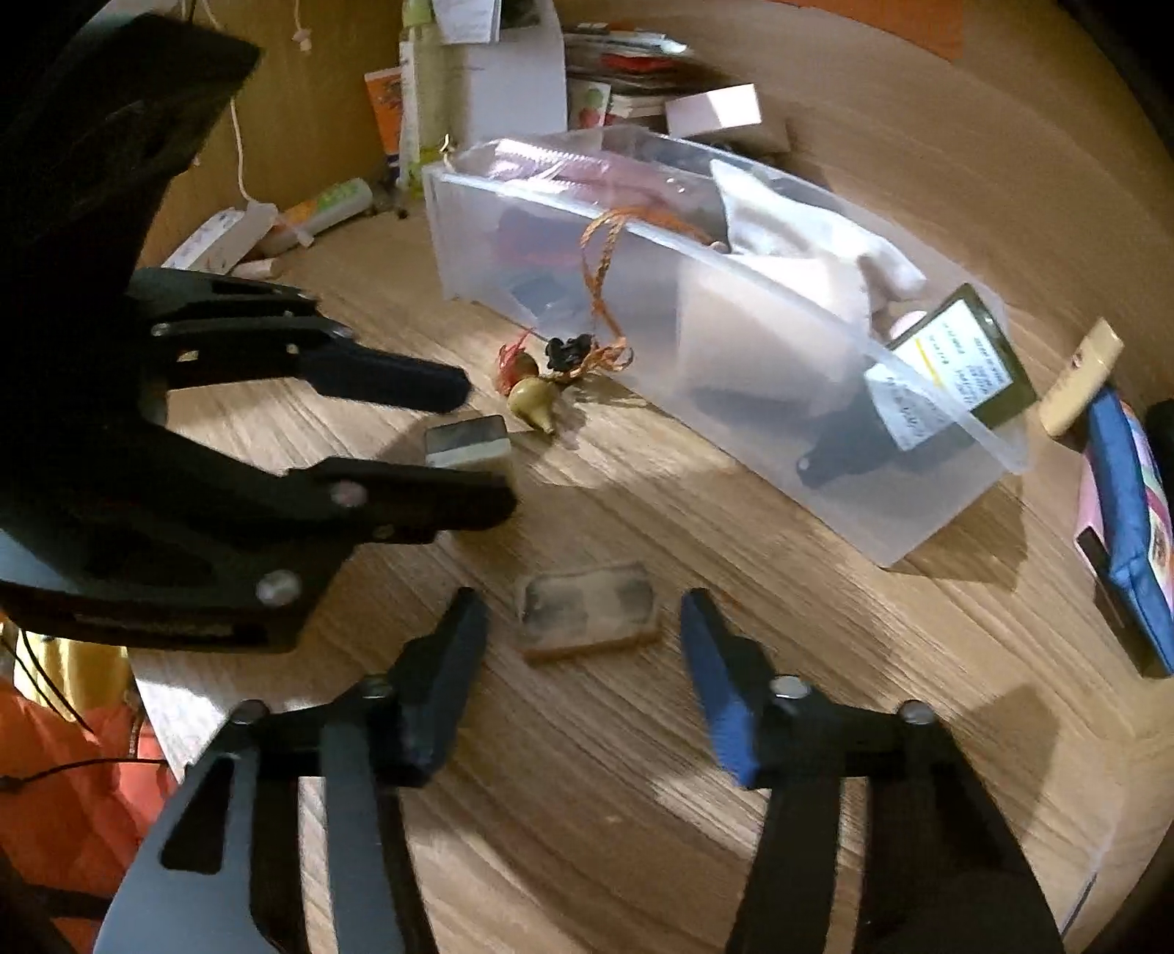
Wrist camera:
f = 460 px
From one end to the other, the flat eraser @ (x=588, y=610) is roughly 0.04 m.
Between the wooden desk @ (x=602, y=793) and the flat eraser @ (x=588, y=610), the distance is 0.05 m.
